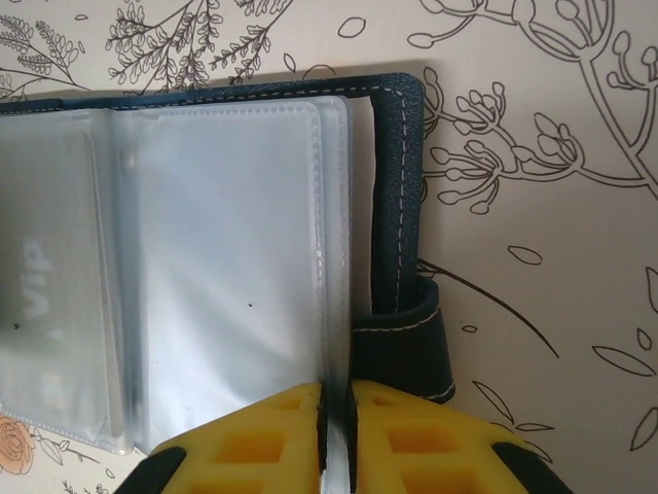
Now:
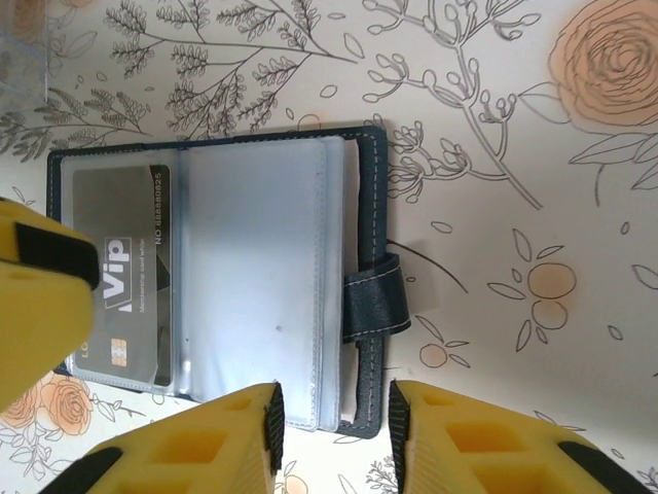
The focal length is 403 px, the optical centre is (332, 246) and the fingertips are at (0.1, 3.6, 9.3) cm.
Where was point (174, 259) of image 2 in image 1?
[110, 272]
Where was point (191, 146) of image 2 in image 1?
[129, 106]
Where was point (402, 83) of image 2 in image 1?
[475, 17]
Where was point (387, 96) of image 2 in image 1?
[448, 38]
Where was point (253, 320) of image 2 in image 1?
[227, 363]
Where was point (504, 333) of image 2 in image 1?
[613, 423]
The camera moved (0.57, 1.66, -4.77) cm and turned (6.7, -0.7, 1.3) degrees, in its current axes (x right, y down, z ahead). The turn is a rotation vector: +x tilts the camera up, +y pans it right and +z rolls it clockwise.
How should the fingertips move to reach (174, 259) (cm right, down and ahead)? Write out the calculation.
Same point in image 1: (110, 272)
Lens distortion: small
With the camera's turn undone = (110, 272) rotated by (-6.7, 0.7, -1.3) degrees = (114, 325)
Parallax in y = 325 - 259 = 66 px
Pixels from centre = 325 - 246 = 79 px
Depth = (focal length × move down - pixels from centre × move ahead) / parallax = (403 × 1.66 - 79 × (-4.77)) / 66 = (668.98 - (-376.83)) / 66 = 1045.81 / 66 = 15.8 cm
Right of the camera = (x - centre x) × depth / focal length = (174 - 332) × 15.8 / 403 = -6.2 cm
Down from the camera = (y - centre y) × depth / focal length = (259 - 246) × 15.8 / 403 = 0.5 cm
Offset = (right, down, depth) - fingertips = (-6.2, 0.5, 15.8) - (0.1, 3.6, 9.3) = (-6.3, -3.1, 6.5) cm
Between the fingers? no
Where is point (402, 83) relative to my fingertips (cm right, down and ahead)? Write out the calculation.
Same point in image 1: (475, 17)
Lens distortion: small
With the camera's turn undone = (475, 17) rotated by (-6.7, 0.7, -1.3) degrees = (468, 72)
Parallax in x = 468 - 402 = 66 px
Pixels from centre = 468 - 332 = 136 px
Depth = (focal length × move right - pixels from centre × move ahead) / parallax = (403 × 0.57 - 136 × (-4.77)) / 66 = (229.71 - (-648.72)) / 66 = 878.43 / 66 = 13.3 cm
Right of the camera = (x - centre x) × depth / focal length = (402 - 332) × 13.3 / 403 = 2.3 cm
Down from the camera = (y - centre y) × depth / focal length = (83 - 246) × 13.3 / 403 = -5.4 cm
Offset = (right, down, depth) - fingertips = (2.3, -5.4, 13.3) - (0.1, 3.6, 9.3) = (2.2, -9.0, 4.0) cm
Between the fingers? no
